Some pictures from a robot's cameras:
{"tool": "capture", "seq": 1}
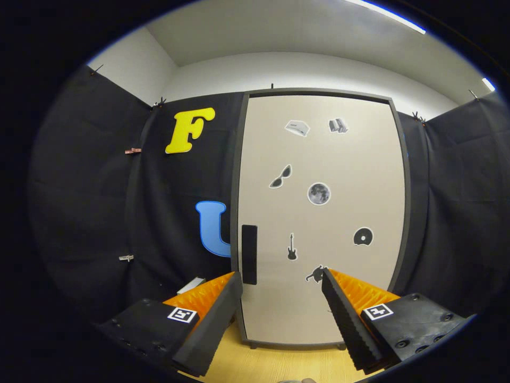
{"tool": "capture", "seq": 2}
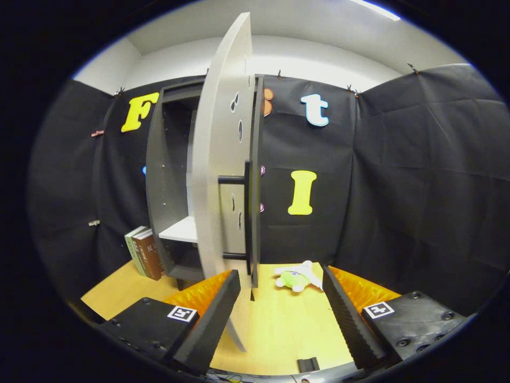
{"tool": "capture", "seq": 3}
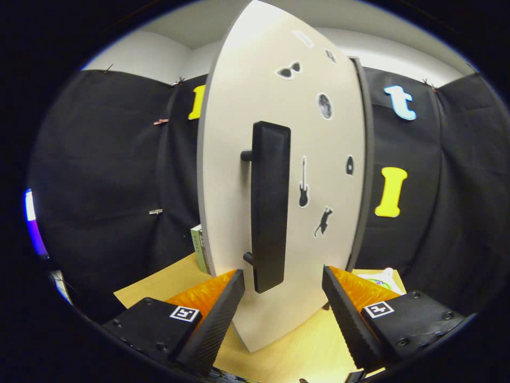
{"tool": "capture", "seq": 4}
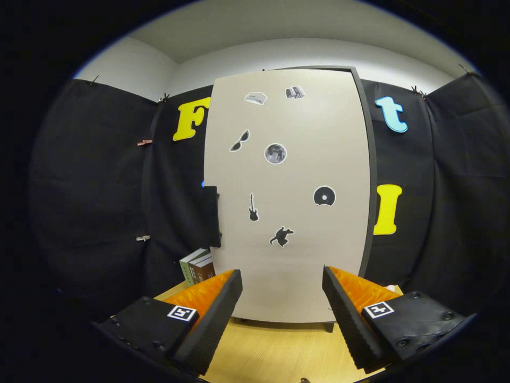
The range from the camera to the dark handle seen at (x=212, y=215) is 348 mm.
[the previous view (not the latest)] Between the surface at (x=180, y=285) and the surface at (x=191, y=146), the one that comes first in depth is the surface at (x=180, y=285).
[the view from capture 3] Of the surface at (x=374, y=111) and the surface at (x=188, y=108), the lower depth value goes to the surface at (x=374, y=111).
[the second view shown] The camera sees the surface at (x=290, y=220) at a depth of 897 mm.
